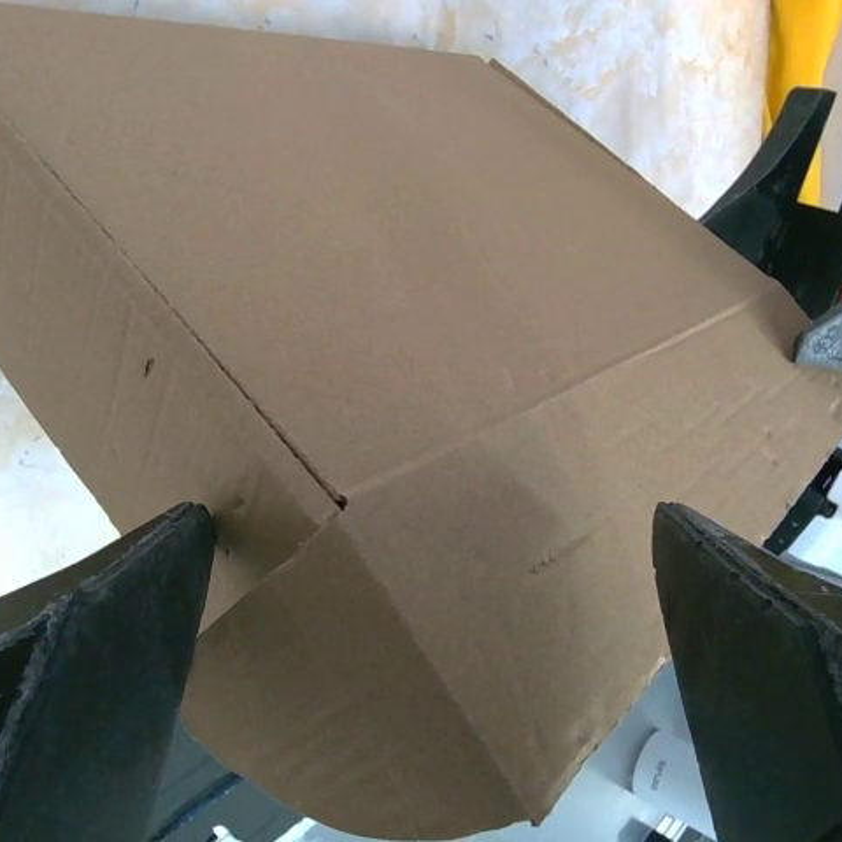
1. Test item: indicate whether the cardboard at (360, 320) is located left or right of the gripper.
left
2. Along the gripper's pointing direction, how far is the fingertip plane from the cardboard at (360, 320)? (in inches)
around 1.6 inches
